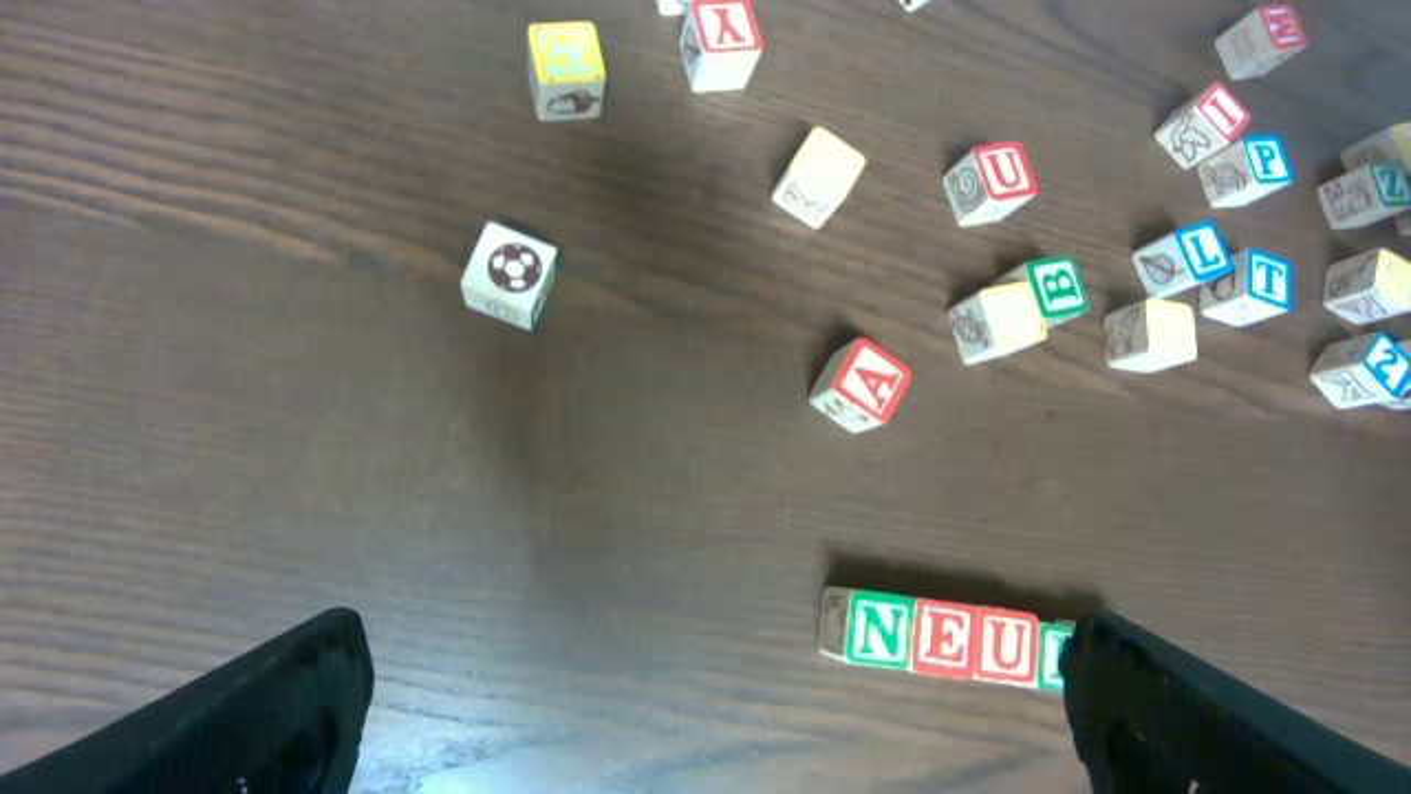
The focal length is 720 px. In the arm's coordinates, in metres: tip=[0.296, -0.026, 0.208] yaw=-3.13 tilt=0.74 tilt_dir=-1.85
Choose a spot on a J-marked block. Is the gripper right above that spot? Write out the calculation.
J-marked block: at (508, 279)
Spot straight below the gripper: (576, 598)
Gap right in the picture: about -0.036 m
Gap up in the picture: about 0.125 m
Picture right, in the arm's axes = (cos(yaw), sin(yaw)) = (cos(-3.13), sin(-3.13)) = (-1.000, -0.012)
Picture up, in the arm's axes = (-sin(yaw), cos(yaw)) = (0.012, -1.000)
Move = gap right * picture right + gap up * picture up = -0.036 * (-1.000, -0.012) + 0.125 * (0.012, -1.000) = (0.037, -0.125) m
Target = tip + move = (0.296, -0.026) + (0.037, -0.125) = (0.333, -0.151) m
Distance to move = sqrt(0.037^2 + (-0.125)^2) = 0.130 m
Lined up (within 0.02 m)? 0.130 >= 0.02, so no
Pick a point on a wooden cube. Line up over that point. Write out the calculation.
Wooden cube: at (1149, 329)
Spot straight below the gripper: (576, 598)
Gap right in the picture: about 0.278 m
Gap up in the picture: about 0.132 m
Picture right, in the arm's axes = (cos(yaw), sin(yaw)) = (cos(-3.13), sin(-3.13)) = (-1.000, -0.012)
Picture up, in the arm's axes = (-sin(yaw), cos(yaw)) = (0.012, -1.000)
Move = gap right * picture right + gap up * picture up = 0.278 * (-1.000, -0.012) + 0.132 * (0.012, -1.000) = (-0.276, -0.135) m
Target = tip + move = (0.296, -0.026) + (-0.276, -0.135) = (0.020, -0.161) m
Distance to move = sqrt((-0.276)^2 + (-0.135)^2) = 0.307 m
Lined up before moving (within 0.02 m)? 0.307 >= 0.02, so no
